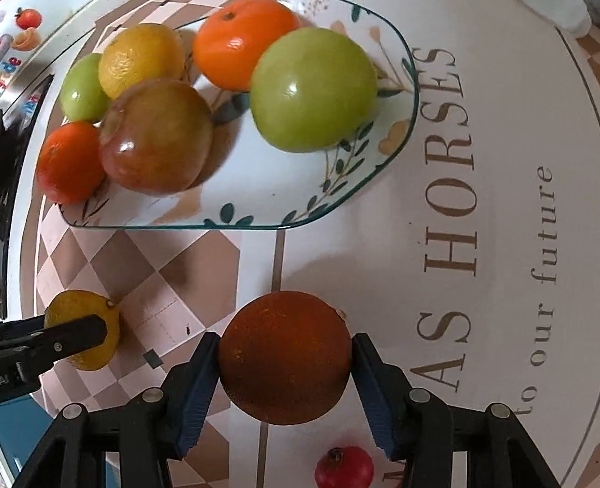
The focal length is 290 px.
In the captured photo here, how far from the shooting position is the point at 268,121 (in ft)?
0.35

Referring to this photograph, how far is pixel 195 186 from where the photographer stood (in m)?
0.15

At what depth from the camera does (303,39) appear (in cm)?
9.3

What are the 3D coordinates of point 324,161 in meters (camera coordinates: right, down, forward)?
(0.012, -0.040, 0.137)

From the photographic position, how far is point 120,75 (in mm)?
129

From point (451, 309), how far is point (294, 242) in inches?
3.37

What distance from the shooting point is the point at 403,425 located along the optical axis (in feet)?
0.19

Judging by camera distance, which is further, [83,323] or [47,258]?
[47,258]

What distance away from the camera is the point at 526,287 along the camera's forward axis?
0.11m

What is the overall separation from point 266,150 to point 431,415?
138 mm

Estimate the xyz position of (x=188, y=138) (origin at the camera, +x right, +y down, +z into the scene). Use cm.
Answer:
(-5.0, -4.9, 11.8)

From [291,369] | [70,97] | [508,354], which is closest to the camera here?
[291,369]

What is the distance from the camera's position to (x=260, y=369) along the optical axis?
83 millimetres

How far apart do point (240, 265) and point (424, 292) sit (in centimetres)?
9.6

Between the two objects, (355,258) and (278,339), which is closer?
(278,339)

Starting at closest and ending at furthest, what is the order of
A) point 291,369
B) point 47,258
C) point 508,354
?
point 291,369 < point 508,354 < point 47,258

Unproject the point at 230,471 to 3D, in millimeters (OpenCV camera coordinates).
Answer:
(-43, 147, 140)

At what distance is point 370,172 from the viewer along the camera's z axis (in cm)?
11.2

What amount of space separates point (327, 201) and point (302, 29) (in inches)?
2.99

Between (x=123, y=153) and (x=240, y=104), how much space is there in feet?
0.25

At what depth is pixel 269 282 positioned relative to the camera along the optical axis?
0.484 feet

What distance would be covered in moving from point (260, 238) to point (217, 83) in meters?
0.09

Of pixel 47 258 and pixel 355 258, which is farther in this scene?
pixel 47 258
